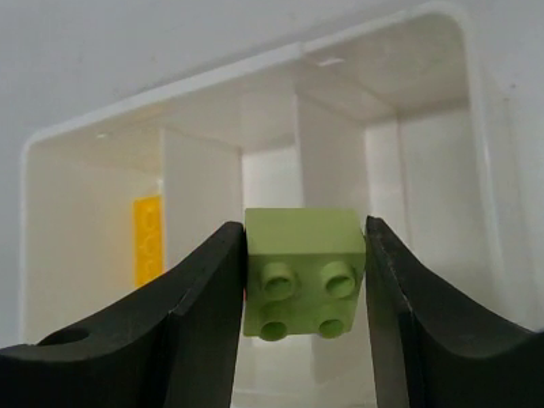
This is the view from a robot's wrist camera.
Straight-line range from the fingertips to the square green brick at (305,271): 0.5 in.
